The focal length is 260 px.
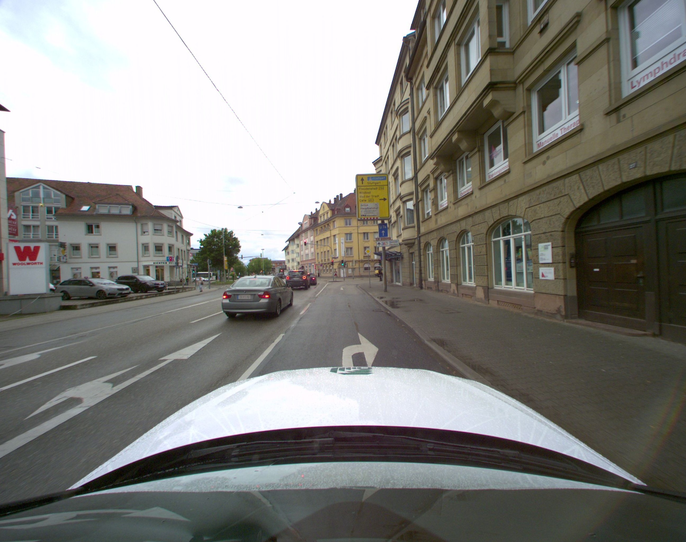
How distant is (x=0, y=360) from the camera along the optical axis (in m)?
4.95

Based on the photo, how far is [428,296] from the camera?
1334cm

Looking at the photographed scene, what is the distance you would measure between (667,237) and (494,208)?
4.50m

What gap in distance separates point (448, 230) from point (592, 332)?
7.85 m

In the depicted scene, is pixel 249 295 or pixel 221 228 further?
pixel 221 228

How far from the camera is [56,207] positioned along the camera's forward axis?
39565 mm

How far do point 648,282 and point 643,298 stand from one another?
0.31m

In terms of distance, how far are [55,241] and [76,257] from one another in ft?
12.7

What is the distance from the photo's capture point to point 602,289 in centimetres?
552

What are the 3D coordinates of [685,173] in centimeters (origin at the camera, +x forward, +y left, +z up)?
(401, -527, 148)

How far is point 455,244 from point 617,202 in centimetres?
573

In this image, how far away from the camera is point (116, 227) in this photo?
40.1 meters

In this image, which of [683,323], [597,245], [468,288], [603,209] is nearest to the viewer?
[683,323]

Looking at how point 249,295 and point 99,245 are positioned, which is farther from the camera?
point 99,245

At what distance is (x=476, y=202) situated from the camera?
9829mm

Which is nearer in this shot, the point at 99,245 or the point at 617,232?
the point at 617,232

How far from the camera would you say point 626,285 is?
16.6ft

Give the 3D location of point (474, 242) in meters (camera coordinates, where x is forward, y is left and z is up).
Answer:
(10.05, -4.97, 1.04)

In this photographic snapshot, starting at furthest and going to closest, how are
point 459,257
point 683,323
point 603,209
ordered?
point 459,257, point 603,209, point 683,323

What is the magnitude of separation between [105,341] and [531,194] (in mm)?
11440

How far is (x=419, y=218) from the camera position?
655 inches

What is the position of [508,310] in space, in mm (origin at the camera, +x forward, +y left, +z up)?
(7936, -4979, -1262)

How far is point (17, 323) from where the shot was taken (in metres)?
10.3
